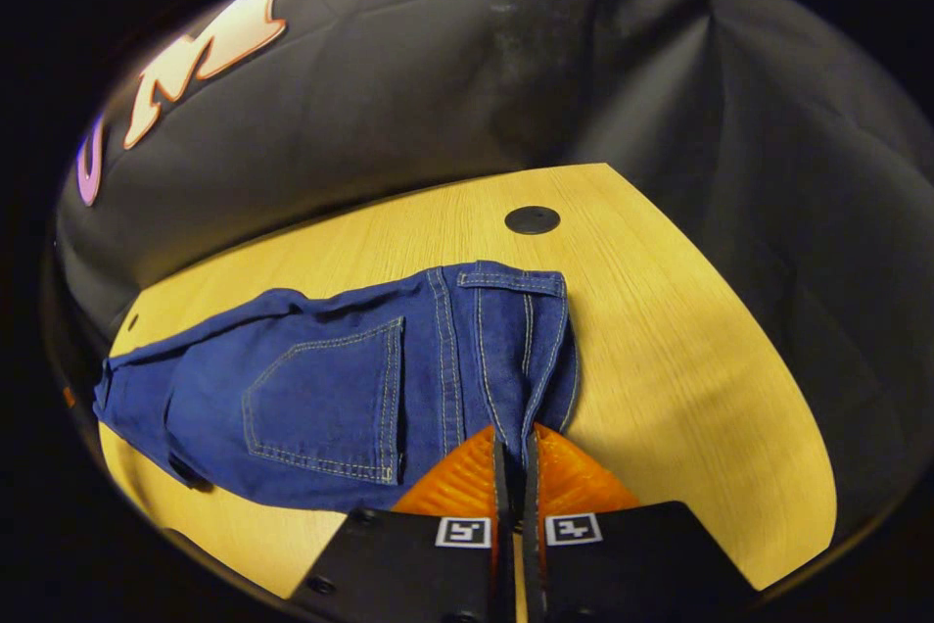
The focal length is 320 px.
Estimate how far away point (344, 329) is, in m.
0.205
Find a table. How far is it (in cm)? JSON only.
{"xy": [672, 350], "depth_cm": 20.4}
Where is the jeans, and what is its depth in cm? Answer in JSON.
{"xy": [330, 389], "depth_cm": 16.9}
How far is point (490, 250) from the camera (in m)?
0.298
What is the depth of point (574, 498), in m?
0.081
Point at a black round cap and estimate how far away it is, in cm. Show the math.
Location: (533, 219)
Edge pixels: (504, 220), (560, 220)
Span in pixels = 560 - 504 = 56 px
Physical span ≈ 5.9 cm
Depth = focal length · physical span / span in pixels = 320 · 5.9 / 56 = 33.7 cm
